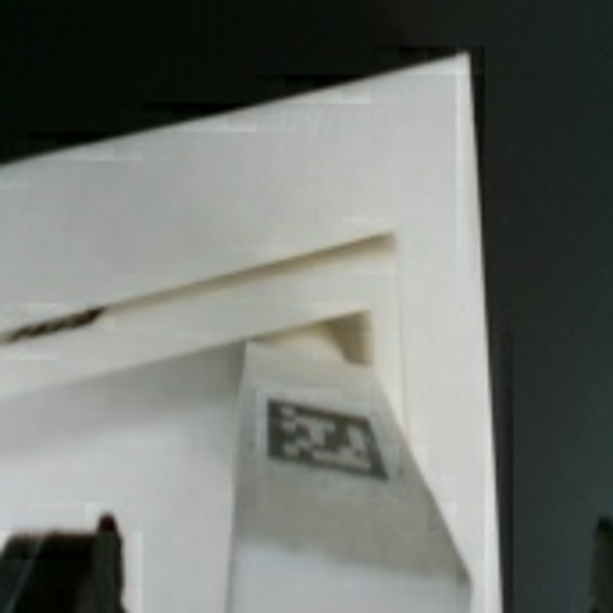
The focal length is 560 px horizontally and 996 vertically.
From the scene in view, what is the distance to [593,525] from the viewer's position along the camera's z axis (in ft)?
0.550

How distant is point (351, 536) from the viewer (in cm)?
7.6

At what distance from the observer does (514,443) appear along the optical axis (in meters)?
0.164

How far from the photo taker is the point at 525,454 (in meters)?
0.164

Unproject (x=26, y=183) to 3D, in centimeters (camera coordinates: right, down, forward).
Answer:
(-5.8, -1.5, 11.9)

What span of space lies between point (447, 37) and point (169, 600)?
0.375 feet

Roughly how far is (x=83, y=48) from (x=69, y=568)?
0.307ft

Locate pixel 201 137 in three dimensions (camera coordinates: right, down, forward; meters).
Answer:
(-0.023, -0.020, 0.120)

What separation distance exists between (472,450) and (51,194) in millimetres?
99

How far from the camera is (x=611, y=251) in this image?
0.524ft

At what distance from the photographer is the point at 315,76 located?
0.150 meters

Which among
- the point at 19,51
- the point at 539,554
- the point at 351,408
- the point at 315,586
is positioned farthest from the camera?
the point at 539,554

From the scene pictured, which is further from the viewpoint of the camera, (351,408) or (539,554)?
(539,554)

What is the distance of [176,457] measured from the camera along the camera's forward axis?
0.498ft

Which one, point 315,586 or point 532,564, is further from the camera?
point 532,564

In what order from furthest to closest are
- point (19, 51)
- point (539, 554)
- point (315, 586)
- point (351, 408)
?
point (539, 554) → point (19, 51) → point (351, 408) → point (315, 586)

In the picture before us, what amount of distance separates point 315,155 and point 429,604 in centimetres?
6.6

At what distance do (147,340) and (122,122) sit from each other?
0.041 metres

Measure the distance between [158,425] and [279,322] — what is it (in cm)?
4.4

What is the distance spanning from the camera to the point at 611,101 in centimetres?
15.6

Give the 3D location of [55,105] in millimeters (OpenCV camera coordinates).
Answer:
(-65, -29, 146)

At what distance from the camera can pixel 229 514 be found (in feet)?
0.506

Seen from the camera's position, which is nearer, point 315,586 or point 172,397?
point 315,586
